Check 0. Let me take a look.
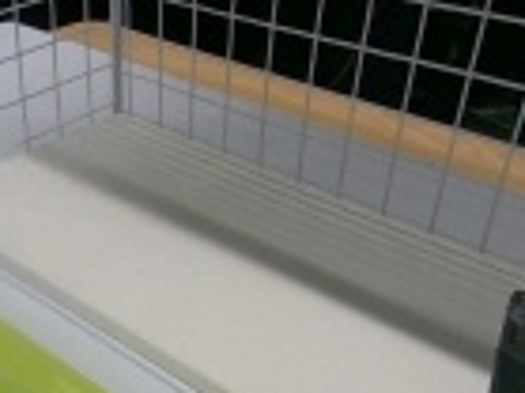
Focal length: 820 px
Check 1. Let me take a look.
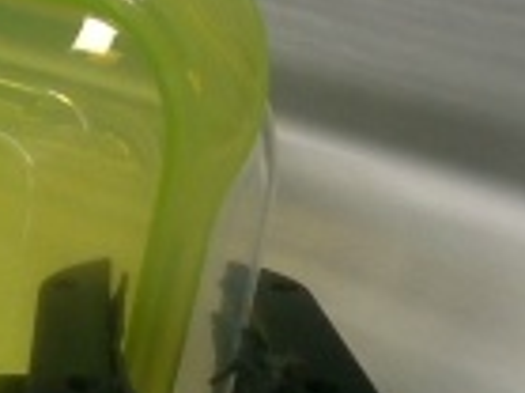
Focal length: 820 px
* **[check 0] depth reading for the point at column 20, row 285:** 37.8 centimetres
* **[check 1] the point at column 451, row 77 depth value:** 19.4 centimetres
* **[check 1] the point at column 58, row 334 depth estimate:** 8.5 centimetres
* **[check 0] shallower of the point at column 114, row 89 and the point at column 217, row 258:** the point at column 217, row 258
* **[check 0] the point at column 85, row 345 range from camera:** 34.5 centimetres
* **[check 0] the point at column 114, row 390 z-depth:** 32.3 centimetres
